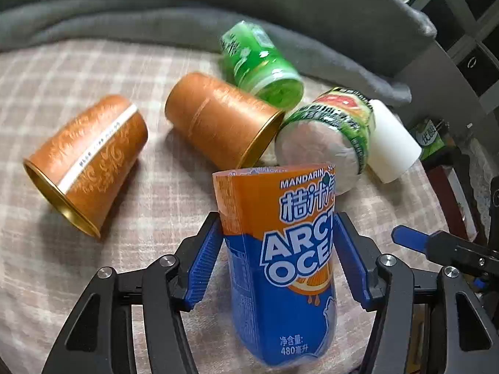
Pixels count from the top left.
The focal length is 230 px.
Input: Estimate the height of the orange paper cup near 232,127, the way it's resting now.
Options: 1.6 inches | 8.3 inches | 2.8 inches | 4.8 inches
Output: 2.8 inches
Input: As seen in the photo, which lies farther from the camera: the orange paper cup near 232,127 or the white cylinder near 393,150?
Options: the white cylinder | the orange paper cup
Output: the white cylinder
